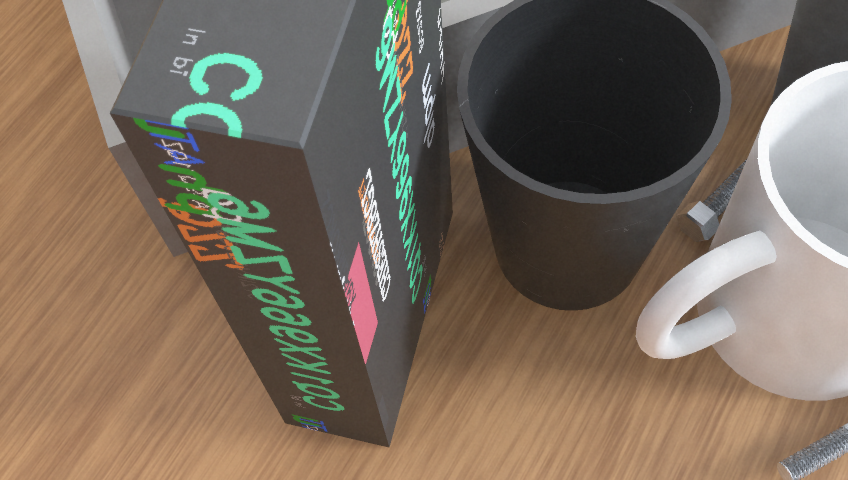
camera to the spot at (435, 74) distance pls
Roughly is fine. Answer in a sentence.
The distance between the camera and the spot at (435, 74) comes out to 0.29 meters.
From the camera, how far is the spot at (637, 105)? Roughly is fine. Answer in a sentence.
From the lens, the spot at (637, 105) is about 0.34 meters away.
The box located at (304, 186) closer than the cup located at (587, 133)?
yes
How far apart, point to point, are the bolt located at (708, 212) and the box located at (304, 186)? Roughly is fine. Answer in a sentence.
The box located at (304, 186) lies at a distance from the bolt located at (708, 212) of about 0.21 meters.
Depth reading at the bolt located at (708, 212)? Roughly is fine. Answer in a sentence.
Along the camera's viewing axis, the bolt located at (708, 212) is 0.36 meters out.
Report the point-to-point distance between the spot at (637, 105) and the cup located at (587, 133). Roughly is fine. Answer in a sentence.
Measured point to point, the spot at (637, 105) and the cup located at (587, 133) are 0.03 meters apart.
